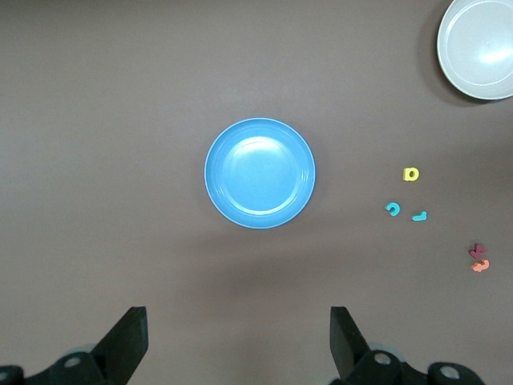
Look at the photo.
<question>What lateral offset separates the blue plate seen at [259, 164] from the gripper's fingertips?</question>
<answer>0.4 inches to the right</answer>
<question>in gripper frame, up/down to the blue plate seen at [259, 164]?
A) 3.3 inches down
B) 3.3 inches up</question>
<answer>B</answer>
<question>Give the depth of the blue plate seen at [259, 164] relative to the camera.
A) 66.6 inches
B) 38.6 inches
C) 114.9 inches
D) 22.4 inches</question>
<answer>D</answer>
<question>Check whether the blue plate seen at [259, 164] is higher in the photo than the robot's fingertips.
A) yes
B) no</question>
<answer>A</answer>
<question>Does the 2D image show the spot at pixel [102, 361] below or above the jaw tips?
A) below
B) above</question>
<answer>A</answer>
